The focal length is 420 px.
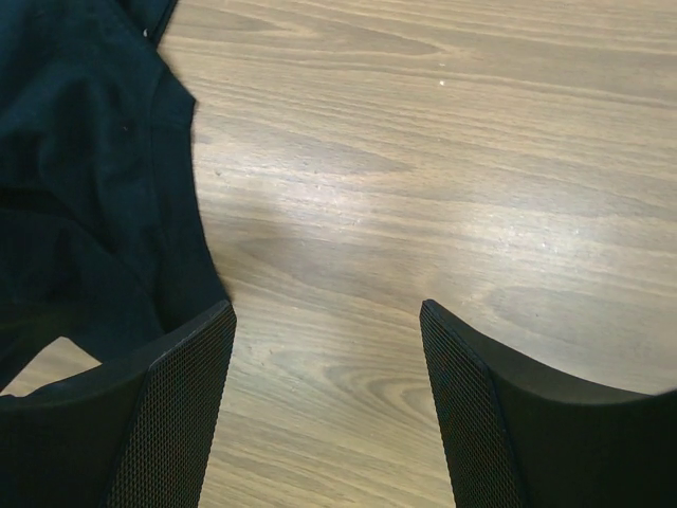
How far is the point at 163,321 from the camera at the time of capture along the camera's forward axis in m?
0.261

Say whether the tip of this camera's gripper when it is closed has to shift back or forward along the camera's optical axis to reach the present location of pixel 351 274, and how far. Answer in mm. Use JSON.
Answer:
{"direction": "forward", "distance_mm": 111}

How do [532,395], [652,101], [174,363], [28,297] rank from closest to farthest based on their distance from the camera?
1. [532,395]
2. [174,363]
3. [652,101]
4. [28,297]

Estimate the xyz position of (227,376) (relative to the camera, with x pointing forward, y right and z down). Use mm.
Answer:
(275, -74, 79)

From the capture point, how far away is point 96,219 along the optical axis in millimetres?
269

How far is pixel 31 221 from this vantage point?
0.264m

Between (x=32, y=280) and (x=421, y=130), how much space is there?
0.856 feet

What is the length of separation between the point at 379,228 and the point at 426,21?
128 millimetres

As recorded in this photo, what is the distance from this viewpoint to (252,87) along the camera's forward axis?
0.892ft

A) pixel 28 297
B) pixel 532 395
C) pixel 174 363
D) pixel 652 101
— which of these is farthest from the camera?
pixel 28 297

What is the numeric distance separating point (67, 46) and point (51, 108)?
43 mm

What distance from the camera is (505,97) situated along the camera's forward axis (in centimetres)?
24.3

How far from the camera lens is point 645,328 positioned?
0.229 metres

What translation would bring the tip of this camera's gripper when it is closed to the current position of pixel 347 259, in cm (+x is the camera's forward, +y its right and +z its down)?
(11.2, 0.9, -1.8)

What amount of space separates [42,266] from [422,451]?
264 millimetres

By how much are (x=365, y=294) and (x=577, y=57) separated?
18.3cm

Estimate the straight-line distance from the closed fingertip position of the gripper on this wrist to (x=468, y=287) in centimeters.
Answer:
12.7

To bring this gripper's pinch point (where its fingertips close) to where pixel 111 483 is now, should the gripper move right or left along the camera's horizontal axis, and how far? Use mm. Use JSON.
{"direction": "left", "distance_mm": 35}

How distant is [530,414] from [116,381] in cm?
7.5

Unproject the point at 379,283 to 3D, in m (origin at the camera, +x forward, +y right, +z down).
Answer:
(0.257, 0.024, 0.016)

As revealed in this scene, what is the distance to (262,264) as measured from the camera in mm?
271

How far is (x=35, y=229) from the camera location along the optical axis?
263 millimetres

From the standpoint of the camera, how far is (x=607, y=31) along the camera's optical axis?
0.232 metres

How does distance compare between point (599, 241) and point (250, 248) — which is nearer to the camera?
point (599, 241)

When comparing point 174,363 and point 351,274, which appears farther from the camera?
point 351,274

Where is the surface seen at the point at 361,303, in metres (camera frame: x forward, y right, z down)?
(0.259, 0.013, 0.028)

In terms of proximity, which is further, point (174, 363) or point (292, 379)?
point (292, 379)
